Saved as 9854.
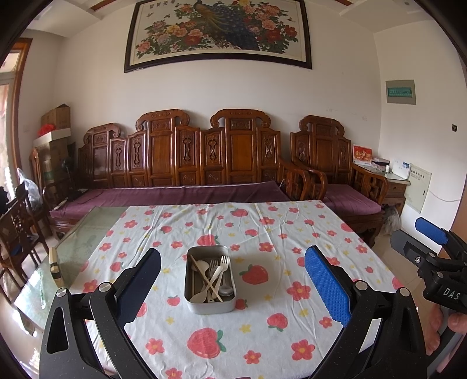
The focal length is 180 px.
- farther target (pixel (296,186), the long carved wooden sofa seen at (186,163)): the long carved wooden sofa seen at (186,163)
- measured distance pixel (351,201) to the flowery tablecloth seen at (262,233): 0.90 m
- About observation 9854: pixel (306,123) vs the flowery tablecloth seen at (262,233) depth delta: 0.77 m
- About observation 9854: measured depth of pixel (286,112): 1.44 m
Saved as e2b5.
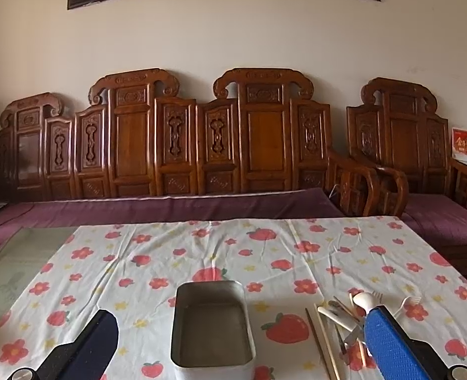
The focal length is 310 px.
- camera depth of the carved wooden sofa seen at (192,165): 1.54 m
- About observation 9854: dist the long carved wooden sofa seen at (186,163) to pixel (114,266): 1.12 m
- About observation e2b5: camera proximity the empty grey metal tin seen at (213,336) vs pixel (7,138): the empty grey metal tin seen at (213,336)
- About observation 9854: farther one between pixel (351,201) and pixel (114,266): pixel (351,201)
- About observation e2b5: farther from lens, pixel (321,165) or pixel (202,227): pixel (321,165)
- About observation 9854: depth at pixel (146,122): 1.36 m
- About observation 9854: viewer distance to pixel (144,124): 1.37 m
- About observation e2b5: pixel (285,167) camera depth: 1.54 m
